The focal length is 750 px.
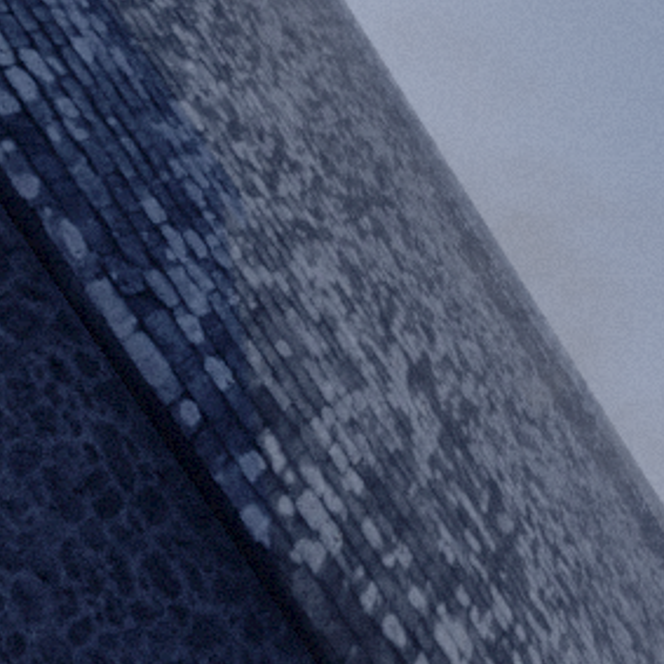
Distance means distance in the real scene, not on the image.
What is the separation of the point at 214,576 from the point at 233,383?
1.72 metres

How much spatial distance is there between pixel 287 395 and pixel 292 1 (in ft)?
25.0

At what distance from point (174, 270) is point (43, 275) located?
1.22m

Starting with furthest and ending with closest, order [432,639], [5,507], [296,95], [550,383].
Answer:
[550,383], [296,95], [432,639], [5,507]

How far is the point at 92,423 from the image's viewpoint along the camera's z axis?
285 inches

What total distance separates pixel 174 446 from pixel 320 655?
7.58ft

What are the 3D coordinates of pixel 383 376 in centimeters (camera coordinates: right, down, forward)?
(72, 52, 983)

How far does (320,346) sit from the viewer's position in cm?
911

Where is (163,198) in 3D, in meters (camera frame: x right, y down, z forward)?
(-1.72, -1.45, 8.19)

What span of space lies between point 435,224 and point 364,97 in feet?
8.66

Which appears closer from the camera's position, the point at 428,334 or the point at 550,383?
the point at 428,334

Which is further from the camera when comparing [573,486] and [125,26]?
[573,486]

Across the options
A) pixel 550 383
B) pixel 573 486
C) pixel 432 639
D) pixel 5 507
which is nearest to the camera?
pixel 5 507

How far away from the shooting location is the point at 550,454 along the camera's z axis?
42.3ft

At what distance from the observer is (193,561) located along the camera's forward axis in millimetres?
7414

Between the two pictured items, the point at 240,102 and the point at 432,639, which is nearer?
the point at 432,639

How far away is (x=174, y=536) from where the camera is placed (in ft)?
24.2

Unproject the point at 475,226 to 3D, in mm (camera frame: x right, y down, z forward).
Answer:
(2855, -2097, 14444)

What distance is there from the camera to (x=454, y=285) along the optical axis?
1277cm

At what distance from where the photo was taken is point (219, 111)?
953cm

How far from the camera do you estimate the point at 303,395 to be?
857 centimetres

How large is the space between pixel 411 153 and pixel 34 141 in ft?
26.1

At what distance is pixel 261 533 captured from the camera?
7376 mm
